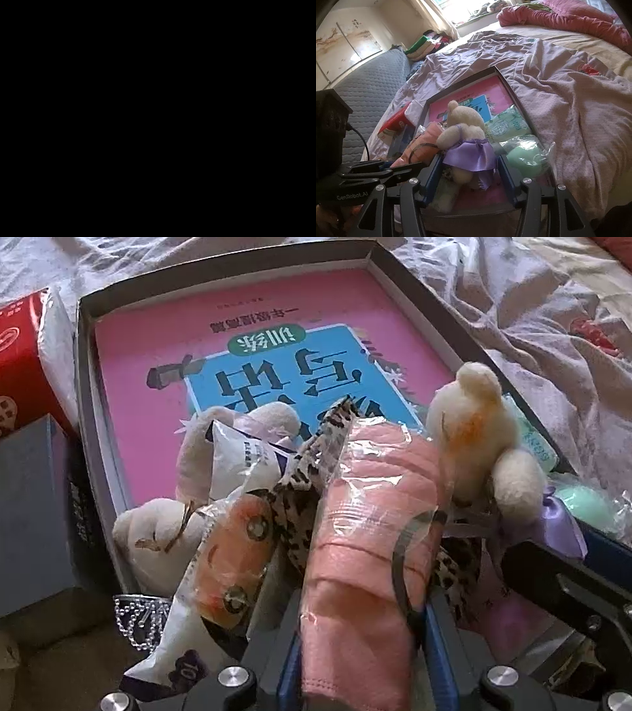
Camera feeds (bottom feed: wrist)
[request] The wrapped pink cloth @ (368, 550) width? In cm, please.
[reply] The wrapped pink cloth @ (368, 550): about 3 centimetres.
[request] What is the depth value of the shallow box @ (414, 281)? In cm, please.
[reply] 25 centimetres.
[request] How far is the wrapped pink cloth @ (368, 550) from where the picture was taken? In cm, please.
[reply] Somewhere near 11 centimetres.
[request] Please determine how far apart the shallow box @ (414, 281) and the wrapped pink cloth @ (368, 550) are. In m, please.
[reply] Straight line: 0.22 metres.
